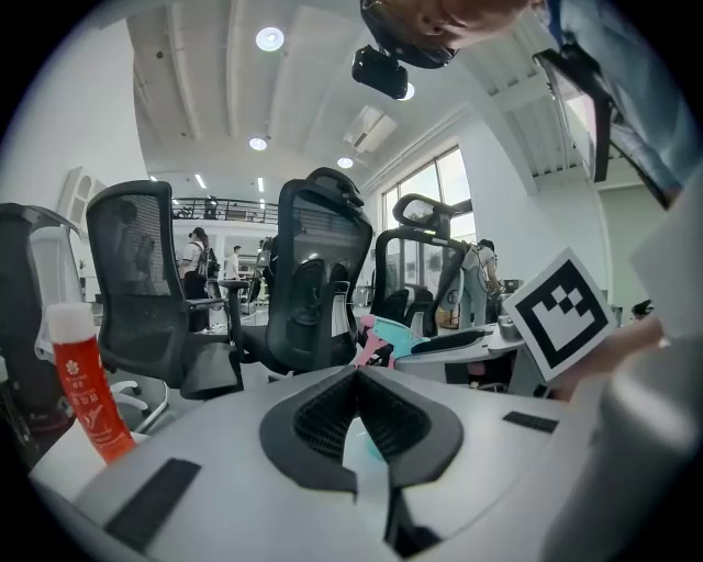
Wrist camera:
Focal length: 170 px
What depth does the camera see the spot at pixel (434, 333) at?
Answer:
90.2 cm
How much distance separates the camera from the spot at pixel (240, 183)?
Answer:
435.3 cm
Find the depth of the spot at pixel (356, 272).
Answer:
82.3 cm
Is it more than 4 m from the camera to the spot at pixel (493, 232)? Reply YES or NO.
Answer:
NO
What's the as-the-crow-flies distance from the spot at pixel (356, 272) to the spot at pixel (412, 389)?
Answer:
75.6 cm
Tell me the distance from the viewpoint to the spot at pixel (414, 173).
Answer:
424.3 cm
